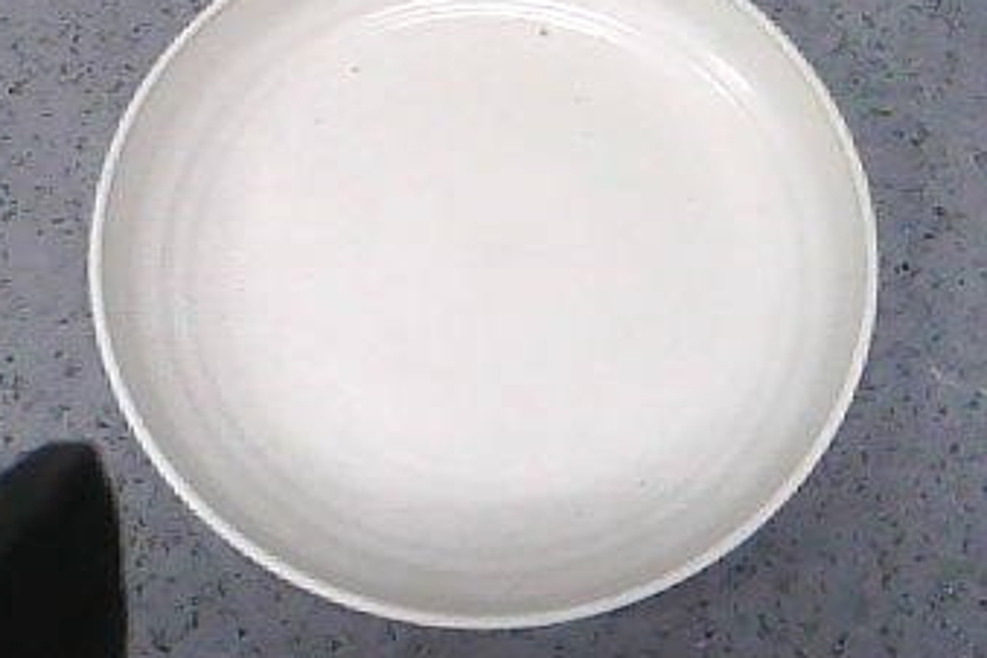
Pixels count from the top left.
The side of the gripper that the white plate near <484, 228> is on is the left.
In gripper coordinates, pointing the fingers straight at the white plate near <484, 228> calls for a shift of 2.2 cm to the left and 8.4 cm down.
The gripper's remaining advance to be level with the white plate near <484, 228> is 24.4 cm.
